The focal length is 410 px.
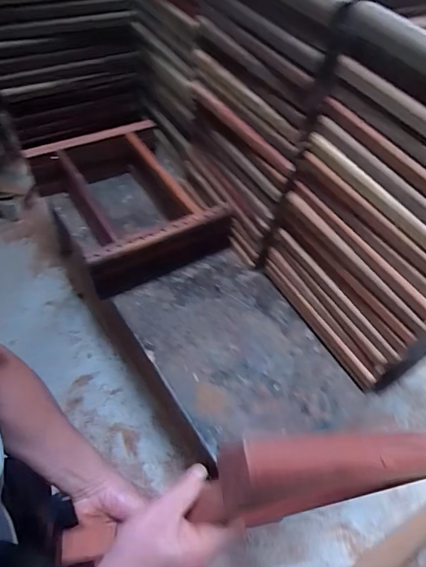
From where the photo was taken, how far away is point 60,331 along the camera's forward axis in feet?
5.226

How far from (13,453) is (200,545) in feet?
0.874

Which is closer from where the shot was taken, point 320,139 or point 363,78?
point 363,78

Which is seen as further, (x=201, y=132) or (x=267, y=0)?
(x=201, y=132)

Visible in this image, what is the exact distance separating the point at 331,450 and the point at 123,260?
0.605 meters

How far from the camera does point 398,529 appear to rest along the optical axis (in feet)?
4.054

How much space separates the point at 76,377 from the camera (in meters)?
1.503

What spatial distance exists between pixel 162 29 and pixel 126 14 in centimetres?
9.6

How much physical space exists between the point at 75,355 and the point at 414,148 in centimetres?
134.0

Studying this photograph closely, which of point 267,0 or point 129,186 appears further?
point 129,186

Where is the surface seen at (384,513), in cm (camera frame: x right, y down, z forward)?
(53.7, 72.0, 128.2)

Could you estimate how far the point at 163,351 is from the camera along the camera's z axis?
0.798 m

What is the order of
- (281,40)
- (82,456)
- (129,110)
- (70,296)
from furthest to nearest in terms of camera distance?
(70,296) > (129,110) > (281,40) > (82,456)

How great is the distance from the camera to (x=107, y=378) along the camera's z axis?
1.499m

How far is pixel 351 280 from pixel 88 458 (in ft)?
1.658

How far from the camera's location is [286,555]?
122.8 centimetres

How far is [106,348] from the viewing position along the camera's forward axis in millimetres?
1552

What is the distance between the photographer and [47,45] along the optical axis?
0.867m

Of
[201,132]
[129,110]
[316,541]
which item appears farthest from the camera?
[316,541]

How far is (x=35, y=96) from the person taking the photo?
93.4cm

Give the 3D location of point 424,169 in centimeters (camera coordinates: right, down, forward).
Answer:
(29.4, -15.9, 57.0)

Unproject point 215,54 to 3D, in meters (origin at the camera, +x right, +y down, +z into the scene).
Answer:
(0.005, -0.435, 0.776)

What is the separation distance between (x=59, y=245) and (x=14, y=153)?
43.2 centimetres
